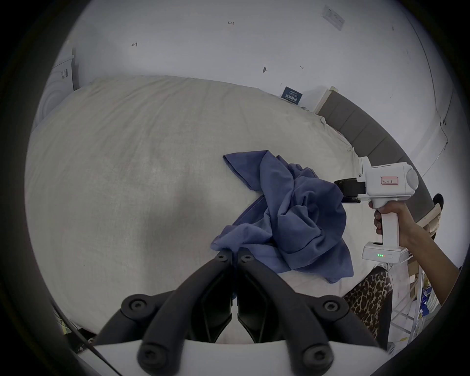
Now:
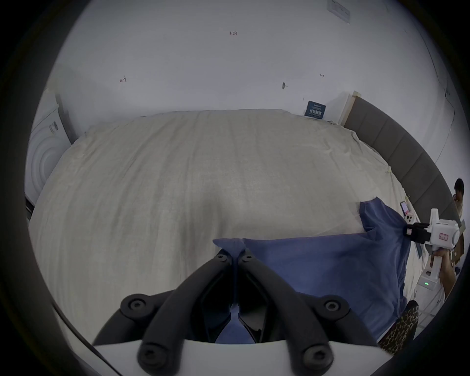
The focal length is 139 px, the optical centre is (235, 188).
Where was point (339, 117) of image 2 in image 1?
[315, 107]
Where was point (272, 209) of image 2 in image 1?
[217, 120]
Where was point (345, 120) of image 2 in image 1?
[319, 109]
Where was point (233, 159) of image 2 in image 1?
[201, 98]
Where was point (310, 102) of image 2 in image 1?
[287, 88]
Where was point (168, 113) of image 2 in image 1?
[163, 76]
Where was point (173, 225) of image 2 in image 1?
[147, 116]
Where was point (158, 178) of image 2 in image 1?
[146, 100]
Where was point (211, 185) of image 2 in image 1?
[180, 105]
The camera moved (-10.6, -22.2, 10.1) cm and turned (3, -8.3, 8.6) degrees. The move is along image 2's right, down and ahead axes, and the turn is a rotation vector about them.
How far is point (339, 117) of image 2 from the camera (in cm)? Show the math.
Same point in image 1: (315, 107)
Lens distortion: too large to triangulate
Estimated depth ≈ 85.3 cm
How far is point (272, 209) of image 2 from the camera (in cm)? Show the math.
Same point in image 1: (217, 120)
Lens distortion: too large to triangulate
Estimated depth ≈ 29.7 cm
